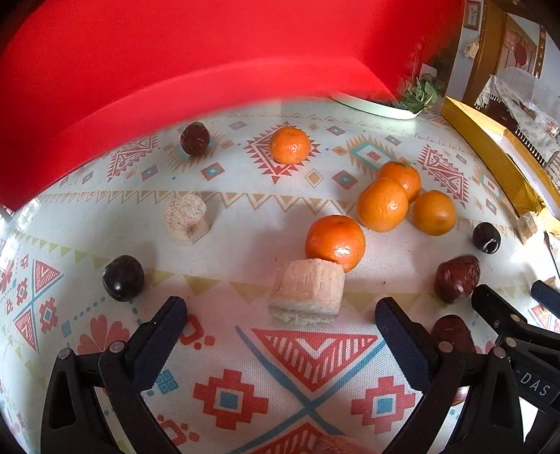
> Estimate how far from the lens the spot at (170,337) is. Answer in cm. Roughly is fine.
around 9 cm
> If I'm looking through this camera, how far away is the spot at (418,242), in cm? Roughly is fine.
around 14 cm
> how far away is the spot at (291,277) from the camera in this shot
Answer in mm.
around 95 mm
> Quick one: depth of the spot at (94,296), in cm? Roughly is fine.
around 11 cm
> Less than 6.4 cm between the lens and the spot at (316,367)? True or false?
false
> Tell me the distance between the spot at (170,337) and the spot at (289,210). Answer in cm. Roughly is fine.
around 11 cm
